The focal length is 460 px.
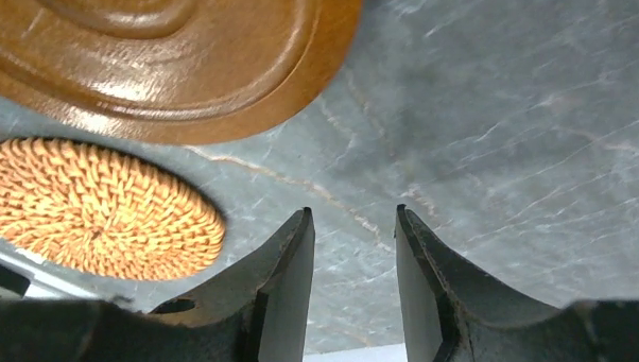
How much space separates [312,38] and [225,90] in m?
0.03

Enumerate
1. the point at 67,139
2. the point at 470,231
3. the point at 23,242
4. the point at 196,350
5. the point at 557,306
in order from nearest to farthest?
the point at 196,350, the point at 67,139, the point at 470,231, the point at 23,242, the point at 557,306

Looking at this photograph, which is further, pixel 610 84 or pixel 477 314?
pixel 610 84

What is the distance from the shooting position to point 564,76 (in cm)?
11.5

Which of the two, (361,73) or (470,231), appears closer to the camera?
(361,73)

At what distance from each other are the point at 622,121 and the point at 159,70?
0.420ft

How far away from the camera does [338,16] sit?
3.76 inches

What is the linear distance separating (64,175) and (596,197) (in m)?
0.19

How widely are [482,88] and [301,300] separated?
0.07 meters

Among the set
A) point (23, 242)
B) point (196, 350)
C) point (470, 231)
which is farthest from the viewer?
point (23, 242)

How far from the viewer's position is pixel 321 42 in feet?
0.33

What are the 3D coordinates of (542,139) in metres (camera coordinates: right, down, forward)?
(0.068, -0.013, 0.134)

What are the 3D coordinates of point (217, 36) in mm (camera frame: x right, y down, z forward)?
(-23, -33, 107)

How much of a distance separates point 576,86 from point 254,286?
0.320 ft

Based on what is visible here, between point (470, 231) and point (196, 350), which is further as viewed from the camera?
point (470, 231)

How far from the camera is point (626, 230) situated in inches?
6.69

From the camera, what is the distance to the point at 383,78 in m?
0.12

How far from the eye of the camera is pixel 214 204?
0.18m

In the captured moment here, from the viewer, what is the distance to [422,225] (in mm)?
123

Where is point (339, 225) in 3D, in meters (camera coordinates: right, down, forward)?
(0.008, 0.018, 0.186)

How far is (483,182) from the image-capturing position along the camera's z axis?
0.15 meters

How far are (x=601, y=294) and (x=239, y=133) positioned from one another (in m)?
0.20

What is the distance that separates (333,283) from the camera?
0.764 ft
